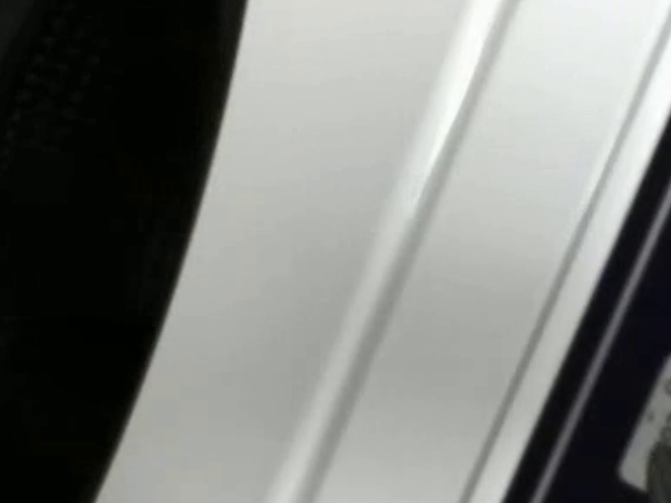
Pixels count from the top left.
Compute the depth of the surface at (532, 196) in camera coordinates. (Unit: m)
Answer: The depth is 0.236 meters.
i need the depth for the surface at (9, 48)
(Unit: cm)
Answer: Somewhere near 71.2 centimeters.
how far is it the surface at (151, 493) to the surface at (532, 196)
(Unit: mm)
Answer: ~118 millimeters
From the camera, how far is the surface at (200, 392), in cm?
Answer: Roughly 28.9 centimeters.
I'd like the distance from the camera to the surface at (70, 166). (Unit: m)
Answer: The depth is 0.735 meters.
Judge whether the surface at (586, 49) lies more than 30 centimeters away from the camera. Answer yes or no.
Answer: no
